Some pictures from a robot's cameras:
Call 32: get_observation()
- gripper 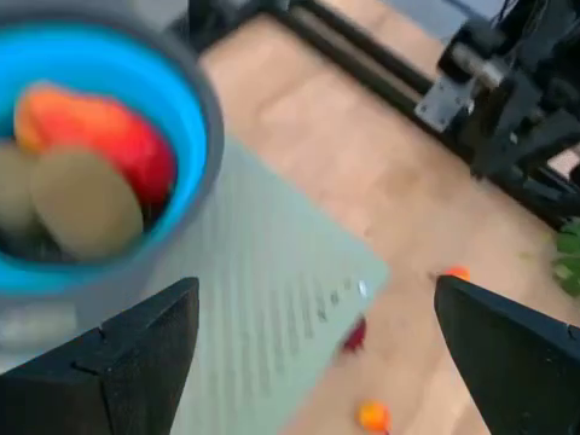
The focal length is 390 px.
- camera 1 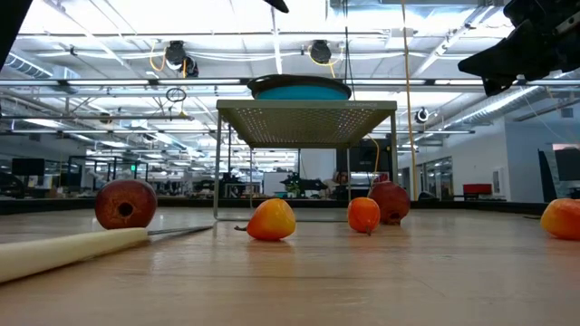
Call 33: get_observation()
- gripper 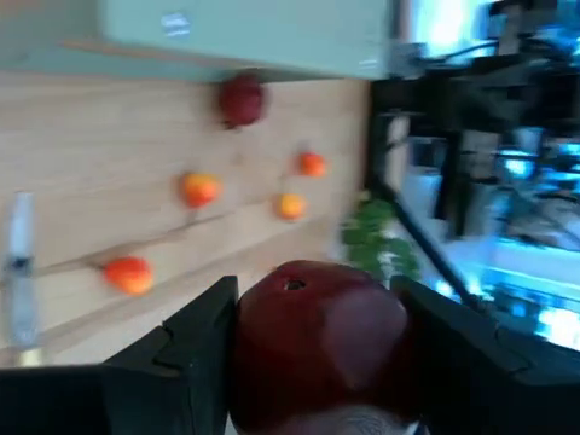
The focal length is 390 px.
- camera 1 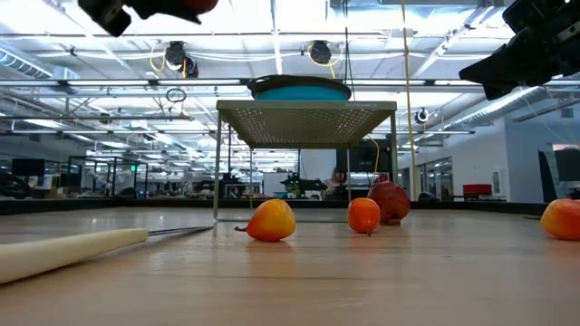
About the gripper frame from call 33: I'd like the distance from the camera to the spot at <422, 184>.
34.7 inches
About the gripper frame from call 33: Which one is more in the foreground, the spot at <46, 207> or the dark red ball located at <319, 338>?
the dark red ball located at <319, 338>
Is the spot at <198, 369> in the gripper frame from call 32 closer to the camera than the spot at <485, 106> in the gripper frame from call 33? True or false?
true
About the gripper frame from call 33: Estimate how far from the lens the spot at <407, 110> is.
24.2 inches
